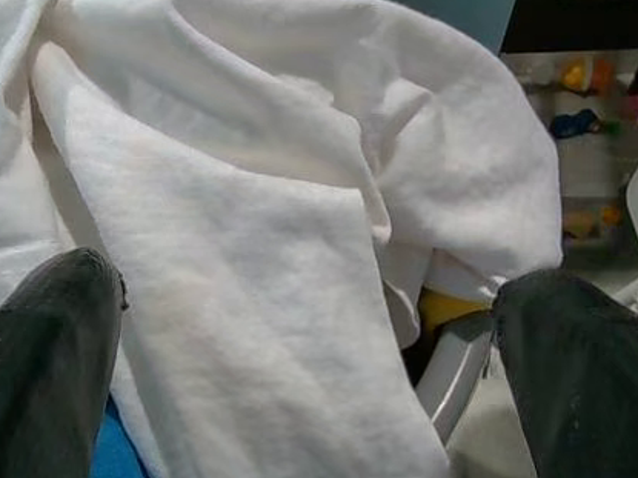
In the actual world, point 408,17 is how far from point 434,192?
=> Around 0.043 m
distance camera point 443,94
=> Around 0.167 m
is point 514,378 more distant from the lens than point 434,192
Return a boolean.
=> False
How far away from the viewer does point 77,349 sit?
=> Around 0.078 m
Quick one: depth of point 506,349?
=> Around 0.110 m
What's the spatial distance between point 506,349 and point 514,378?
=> Around 0.006 m
